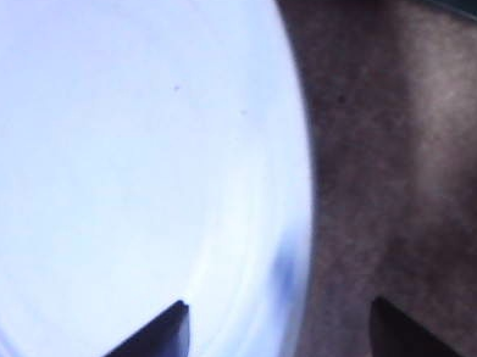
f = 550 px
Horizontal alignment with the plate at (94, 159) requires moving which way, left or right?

left

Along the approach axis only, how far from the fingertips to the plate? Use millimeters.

approximately 56 mm

